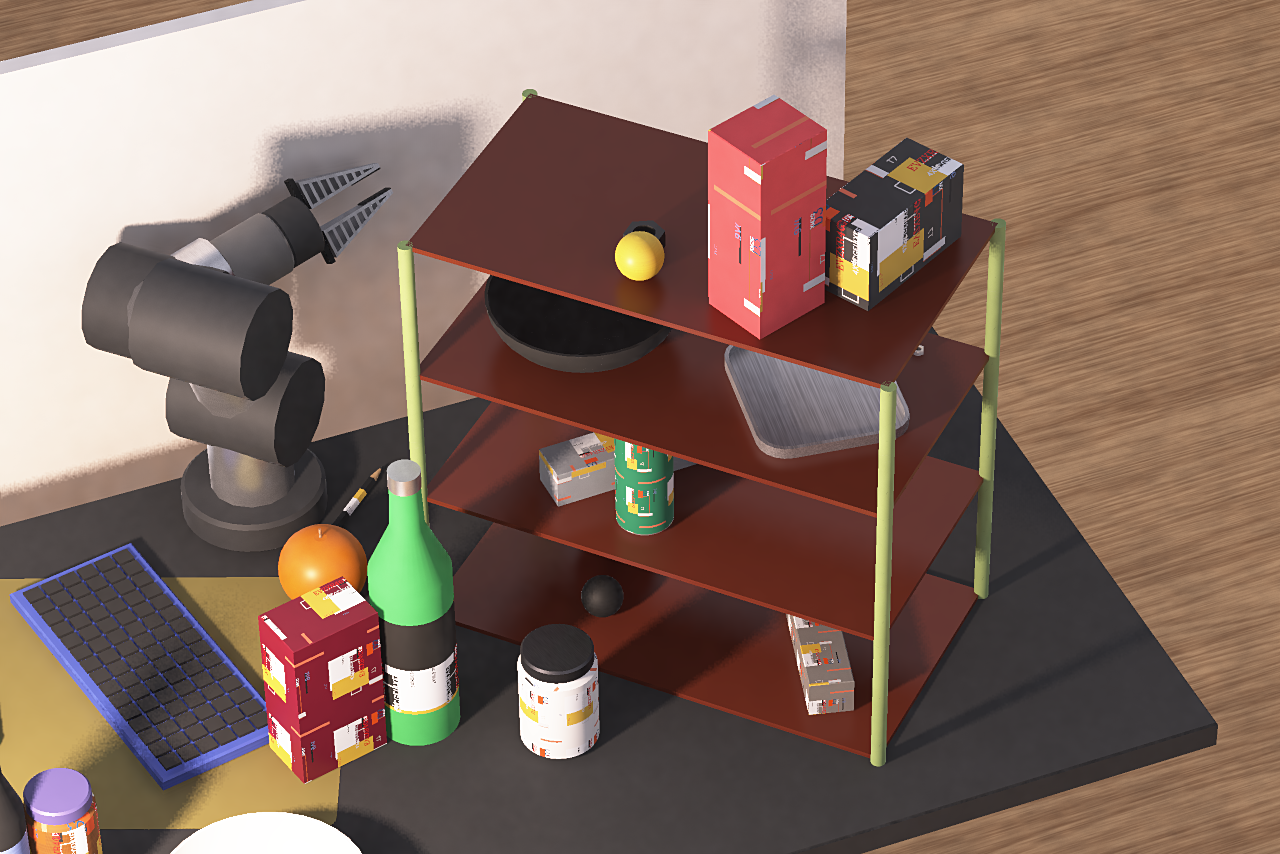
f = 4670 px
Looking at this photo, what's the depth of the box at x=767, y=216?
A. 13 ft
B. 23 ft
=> A
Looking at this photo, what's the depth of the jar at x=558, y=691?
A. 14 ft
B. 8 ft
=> A
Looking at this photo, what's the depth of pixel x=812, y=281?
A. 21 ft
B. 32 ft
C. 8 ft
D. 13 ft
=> D
